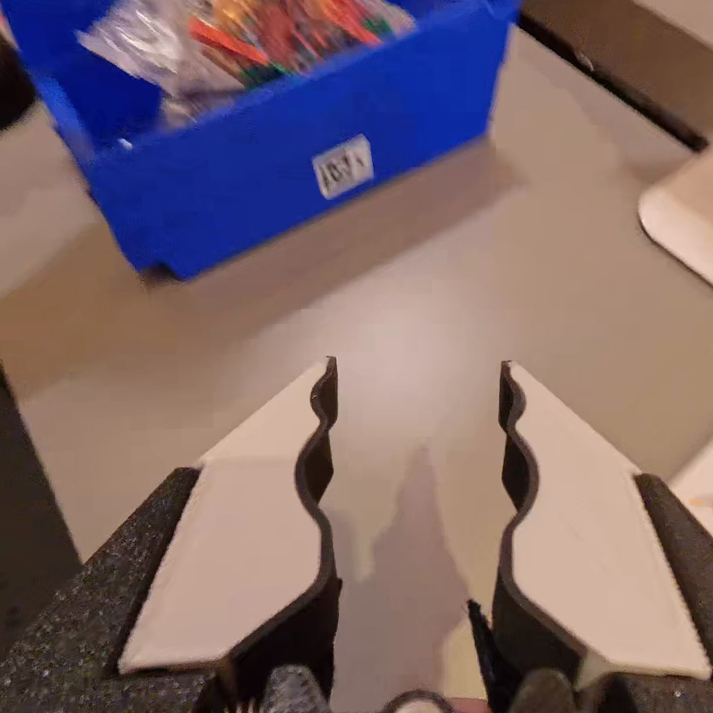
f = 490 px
Q1. Compute the depth of the bin at pixel (280, 174) in camera coordinates. Measure in centimetres. Format: JSON
A1. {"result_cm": 33.9}

Q2. Depth estimate for the grey table at pixel (407, 288), please. Measure in centimetres. Format: JSON
A2. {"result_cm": 34.1}

Q3. Is it the spot at (171, 183) or the spot at (204, 259) that's farther from the camera? Format: JSON
A3. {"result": "spot at (204, 259)"}

Q4. Camera distance of the spot at (3, 645) in centimetres? Format: JSON
A4. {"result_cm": 24.1}

Q5. How far away from the viewer does the spot at (436, 147) sit in centimetres? Format: JSON
A5. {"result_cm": 38.8}

